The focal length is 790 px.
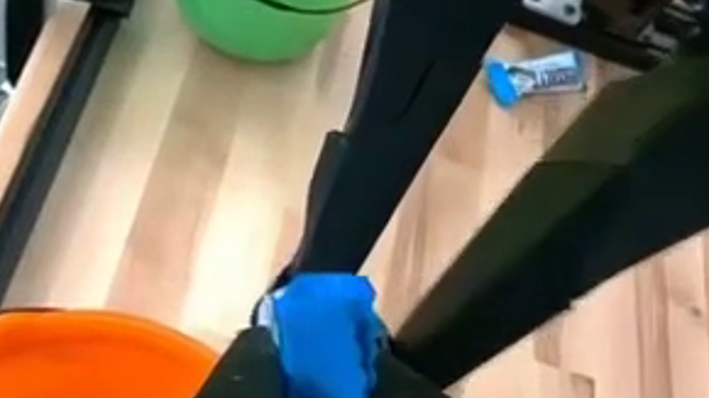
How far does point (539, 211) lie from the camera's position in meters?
0.122

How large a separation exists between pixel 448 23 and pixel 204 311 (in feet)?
1.197

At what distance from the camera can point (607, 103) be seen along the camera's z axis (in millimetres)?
134

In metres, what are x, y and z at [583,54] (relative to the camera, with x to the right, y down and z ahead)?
(0.179, -0.114, 0.670)

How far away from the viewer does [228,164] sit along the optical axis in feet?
1.648

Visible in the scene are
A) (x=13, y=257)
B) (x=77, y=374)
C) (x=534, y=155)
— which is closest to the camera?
(x=77, y=374)

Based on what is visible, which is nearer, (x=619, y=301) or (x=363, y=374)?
(x=363, y=374)

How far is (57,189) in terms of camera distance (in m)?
0.451

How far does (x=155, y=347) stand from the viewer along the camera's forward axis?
0.294 m

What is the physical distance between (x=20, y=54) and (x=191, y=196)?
0.584 feet

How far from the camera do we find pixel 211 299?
1.488ft

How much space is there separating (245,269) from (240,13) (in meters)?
0.157

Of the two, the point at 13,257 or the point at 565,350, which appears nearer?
the point at 13,257

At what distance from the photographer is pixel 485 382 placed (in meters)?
0.492

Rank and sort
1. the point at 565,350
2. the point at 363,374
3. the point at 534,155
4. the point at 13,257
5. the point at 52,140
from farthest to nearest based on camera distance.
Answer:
the point at 534,155 > the point at 565,350 > the point at 52,140 > the point at 13,257 > the point at 363,374

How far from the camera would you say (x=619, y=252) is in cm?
11.4

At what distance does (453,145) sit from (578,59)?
0.473 ft

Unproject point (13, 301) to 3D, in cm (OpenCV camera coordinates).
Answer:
(-18.6, 5.6, 40.9)

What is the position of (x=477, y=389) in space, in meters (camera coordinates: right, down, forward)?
(0.072, 0.116, 0.488)

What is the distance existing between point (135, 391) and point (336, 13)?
281 millimetres

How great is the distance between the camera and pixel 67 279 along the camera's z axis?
0.427 m

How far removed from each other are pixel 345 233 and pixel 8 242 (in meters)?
0.349

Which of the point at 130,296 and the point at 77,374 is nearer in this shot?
the point at 77,374
